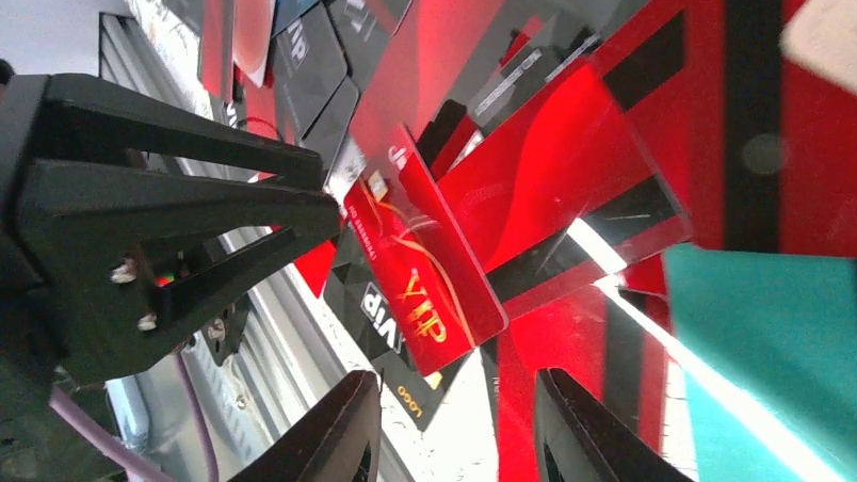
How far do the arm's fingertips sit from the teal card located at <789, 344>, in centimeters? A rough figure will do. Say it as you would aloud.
seven centimetres
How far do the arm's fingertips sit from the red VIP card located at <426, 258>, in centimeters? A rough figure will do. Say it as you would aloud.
eight centimetres
